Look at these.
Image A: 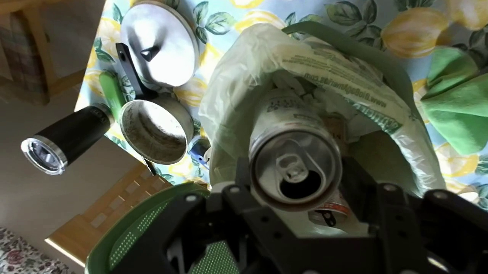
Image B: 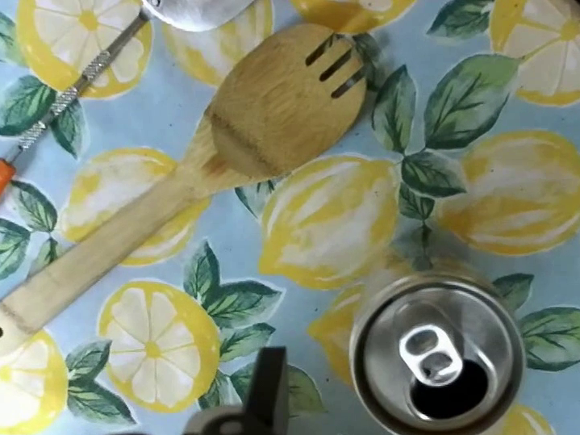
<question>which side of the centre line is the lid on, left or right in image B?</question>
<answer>Right</answer>
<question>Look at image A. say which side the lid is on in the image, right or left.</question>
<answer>Left</answer>
